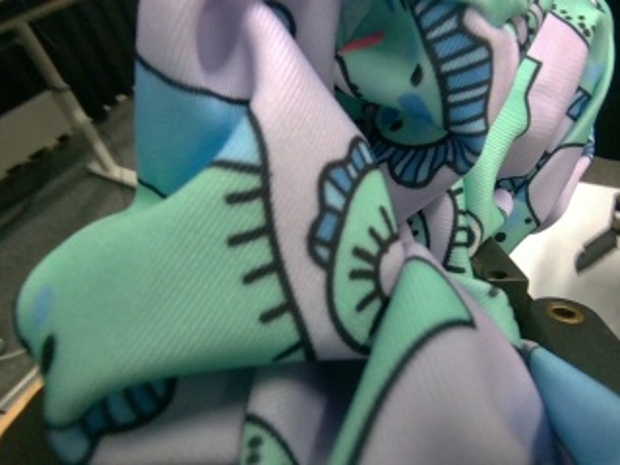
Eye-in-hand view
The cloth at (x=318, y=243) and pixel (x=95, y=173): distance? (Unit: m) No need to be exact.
2.0 metres.

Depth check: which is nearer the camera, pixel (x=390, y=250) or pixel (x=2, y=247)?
Pixel (x=390, y=250).

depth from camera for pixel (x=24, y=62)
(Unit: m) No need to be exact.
1.5 metres.

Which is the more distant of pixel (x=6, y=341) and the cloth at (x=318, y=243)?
Pixel (x=6, y=341).

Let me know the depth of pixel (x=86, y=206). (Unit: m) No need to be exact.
1.7 metres.

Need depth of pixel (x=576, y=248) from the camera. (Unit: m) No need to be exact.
0.4 metres.

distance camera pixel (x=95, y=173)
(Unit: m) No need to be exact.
1.8 metres.

